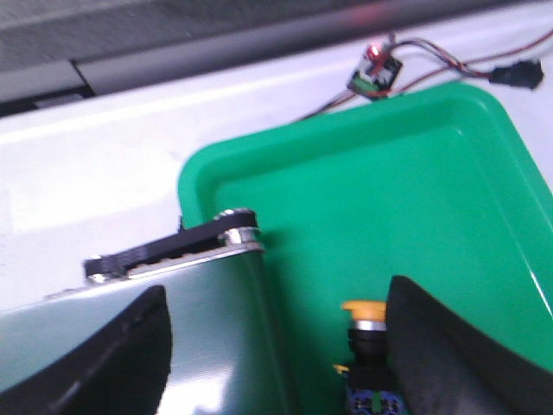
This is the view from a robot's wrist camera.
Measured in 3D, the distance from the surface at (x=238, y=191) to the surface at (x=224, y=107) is 3.2 inches.
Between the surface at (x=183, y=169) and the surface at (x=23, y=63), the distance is 5.4 inches.
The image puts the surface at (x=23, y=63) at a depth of 12.2 inches.
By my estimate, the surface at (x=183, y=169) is 12.3 inches from the camera.
